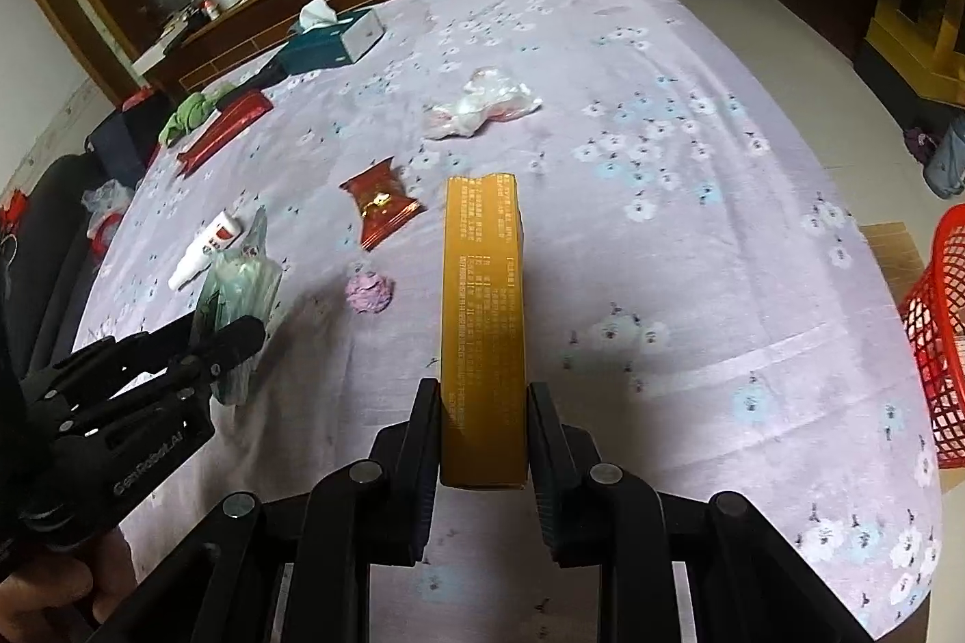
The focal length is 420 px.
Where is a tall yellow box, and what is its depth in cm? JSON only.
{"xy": [481, 288], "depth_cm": 12.7}
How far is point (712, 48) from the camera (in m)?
0.34
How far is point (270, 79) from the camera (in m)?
0.56
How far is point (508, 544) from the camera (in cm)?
18.0
